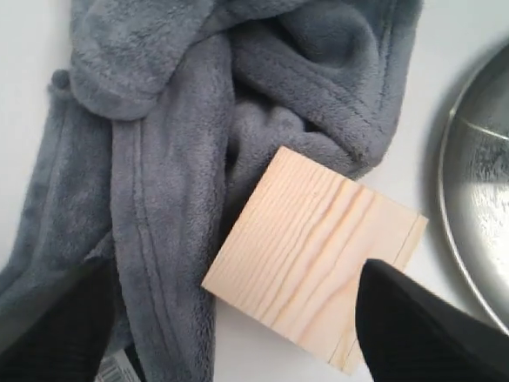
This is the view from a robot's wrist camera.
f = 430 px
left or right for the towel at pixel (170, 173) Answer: Left.
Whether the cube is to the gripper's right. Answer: Yes.
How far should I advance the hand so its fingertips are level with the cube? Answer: Estimated 7.8 cm.
